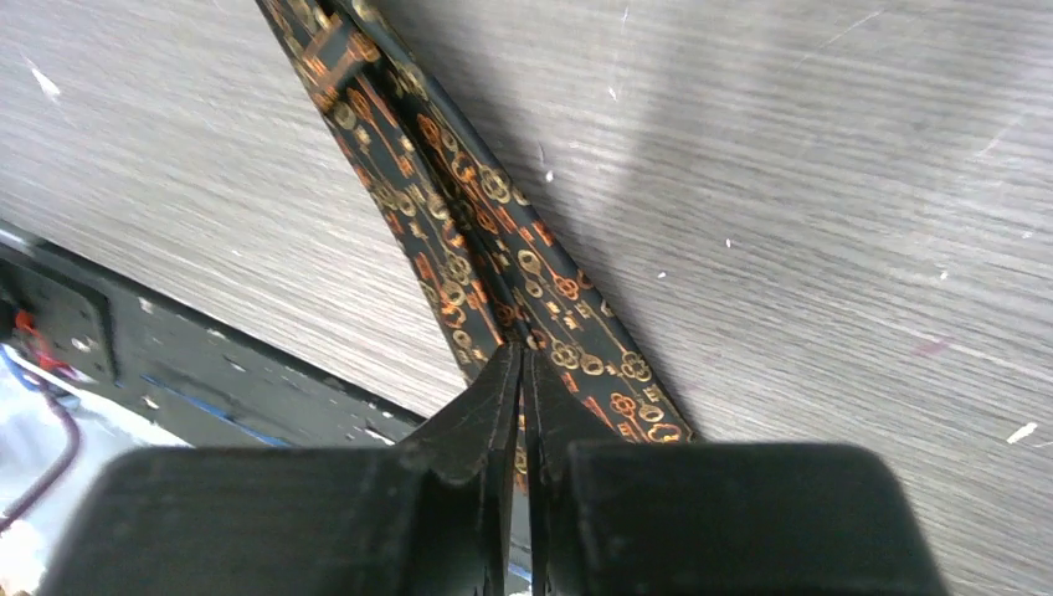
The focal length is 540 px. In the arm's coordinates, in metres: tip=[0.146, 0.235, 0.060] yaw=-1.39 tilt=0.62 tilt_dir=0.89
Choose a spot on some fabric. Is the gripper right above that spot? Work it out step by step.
Fabric: at (509, 292)
Going straight down, the gripper lands at: (573, 302)
Offset right in the picture ≈ -0.025 m
Offset up in the picture ≈ -0.002 m
Picture right, in the arm's axes = (cos(yaw), sin(yaw)) = (cos(-1.39), sin(-1.39)) = (0.180, -0.984)
Picture up, in the arm's axes = (-sin(yaw), cos(yaw)) = (0.984, 0.180)
Move = offset right × picture right + offset up × picture up = -0.025 × (0.180, -0.984) + (-0.002) × (0.984, 0.180) = (-0.006, 0.024) m
New position = tip + move = (0.146, 0.235) + (-0.006, 0.024) = (0.140, 0.259) m
Distance to move = √((-0.006)² + 0.024²) = 0.025 m
Lined up (within 0.02 m)? 0.025 ≥ 0.02, so no
